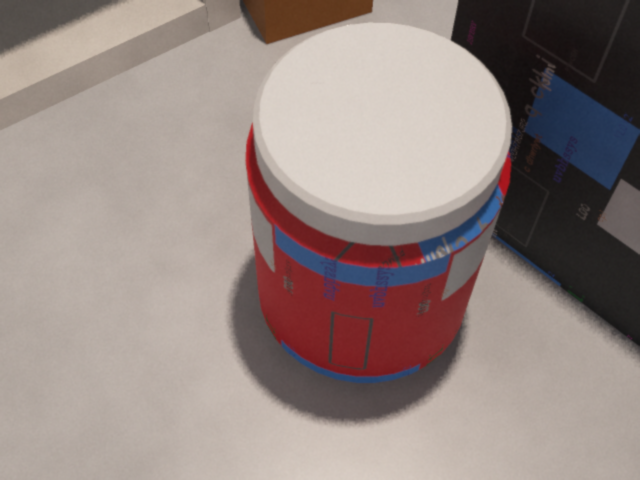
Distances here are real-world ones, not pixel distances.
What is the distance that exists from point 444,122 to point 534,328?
124mm

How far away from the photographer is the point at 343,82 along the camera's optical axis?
0.262 metres

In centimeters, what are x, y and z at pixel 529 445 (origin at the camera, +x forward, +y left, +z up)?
(32.1, -7.7, -7.6)

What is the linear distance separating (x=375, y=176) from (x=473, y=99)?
0.041m

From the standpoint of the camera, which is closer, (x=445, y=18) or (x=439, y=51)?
(x=439, y=51)

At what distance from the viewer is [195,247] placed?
363 mm

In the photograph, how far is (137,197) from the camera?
37.6cm

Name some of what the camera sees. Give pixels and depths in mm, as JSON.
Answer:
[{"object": "jar", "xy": [374, 196], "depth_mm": 240}]

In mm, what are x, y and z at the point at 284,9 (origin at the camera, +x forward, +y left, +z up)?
(409, 17, 108)

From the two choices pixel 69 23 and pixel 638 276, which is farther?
pixel 69 23

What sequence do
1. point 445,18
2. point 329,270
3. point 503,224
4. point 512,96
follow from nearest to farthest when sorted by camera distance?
point 329,270 → point 512,96 → point 503,224 → point 445,18

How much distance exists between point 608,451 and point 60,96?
279 millimetres

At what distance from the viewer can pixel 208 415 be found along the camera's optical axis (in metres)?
0.325

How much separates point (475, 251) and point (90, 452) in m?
0.158

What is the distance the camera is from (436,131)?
25.3 centimetres

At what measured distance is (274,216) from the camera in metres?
0.259

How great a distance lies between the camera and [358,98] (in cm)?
25.9

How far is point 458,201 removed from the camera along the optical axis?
0.241 m
